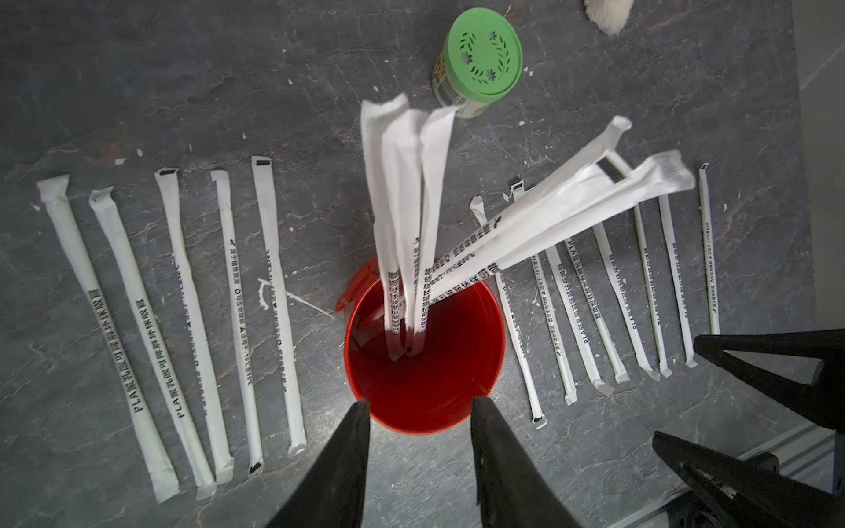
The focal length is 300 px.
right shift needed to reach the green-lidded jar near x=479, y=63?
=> Yes
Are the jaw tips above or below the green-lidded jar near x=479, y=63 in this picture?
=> Below
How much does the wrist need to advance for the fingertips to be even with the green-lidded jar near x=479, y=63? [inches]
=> 8.7
